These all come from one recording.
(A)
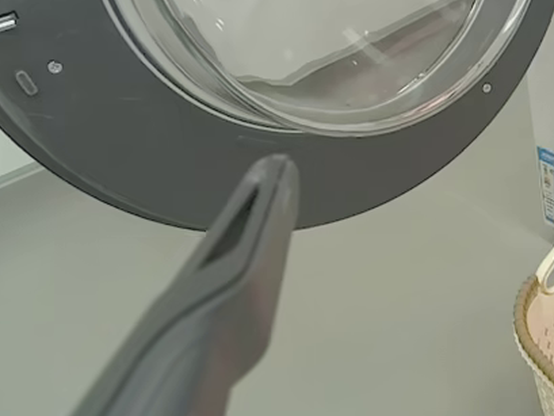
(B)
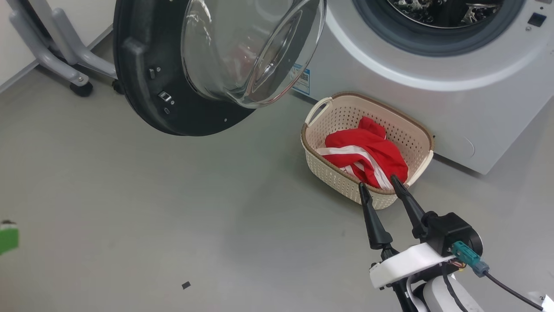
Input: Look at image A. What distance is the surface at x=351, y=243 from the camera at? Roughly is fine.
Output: That's 84 centimetres.
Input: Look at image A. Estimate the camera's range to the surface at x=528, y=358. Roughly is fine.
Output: That's 46 centimetres.
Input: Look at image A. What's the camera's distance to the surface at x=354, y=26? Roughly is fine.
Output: That's 38 centimetres.
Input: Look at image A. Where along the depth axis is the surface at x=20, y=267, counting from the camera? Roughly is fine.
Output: Maybe 100 centimetres.
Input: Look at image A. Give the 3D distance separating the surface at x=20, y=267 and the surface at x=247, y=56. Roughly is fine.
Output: Approximately 73 centimetres.
